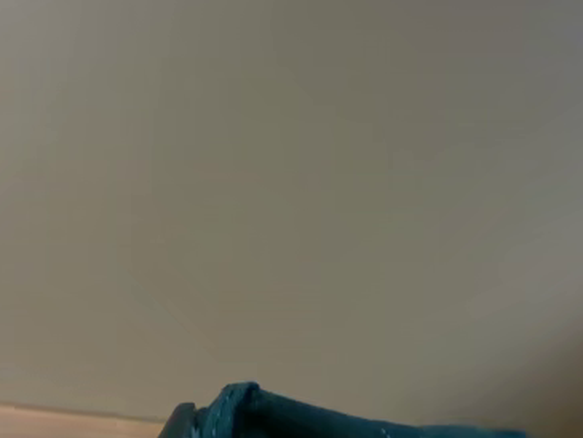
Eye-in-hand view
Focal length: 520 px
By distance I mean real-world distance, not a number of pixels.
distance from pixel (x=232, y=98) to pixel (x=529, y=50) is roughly 0.329 metres
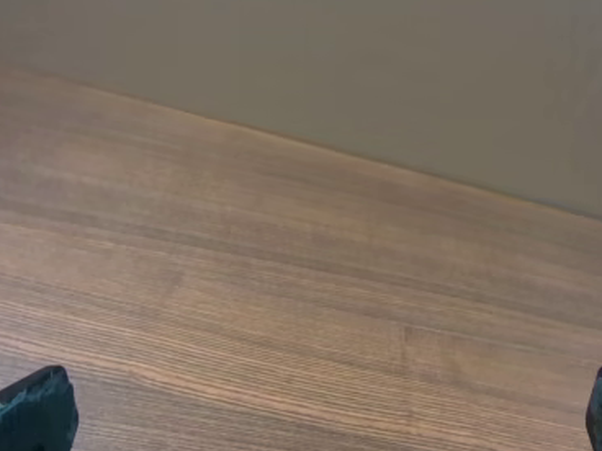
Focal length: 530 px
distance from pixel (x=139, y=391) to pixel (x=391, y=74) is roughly 0.417 metres
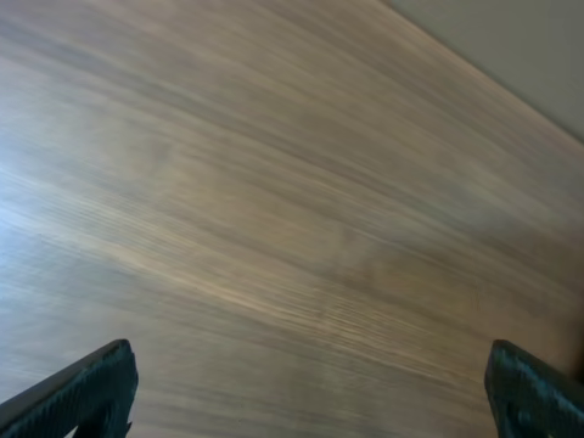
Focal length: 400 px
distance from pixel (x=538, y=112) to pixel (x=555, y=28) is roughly 0.136 metres
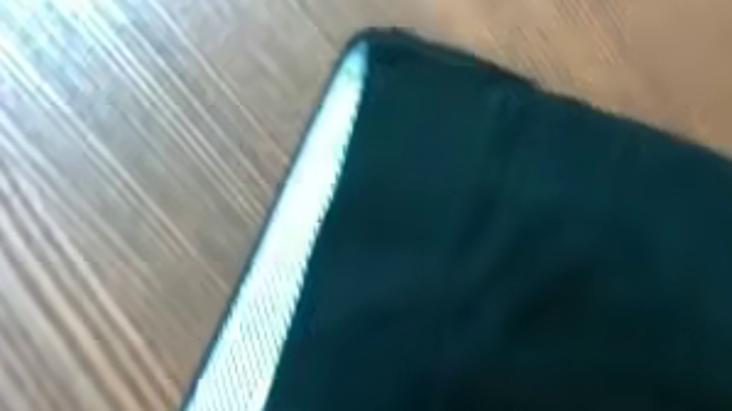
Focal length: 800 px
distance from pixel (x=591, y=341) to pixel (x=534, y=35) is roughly 0.097 metres
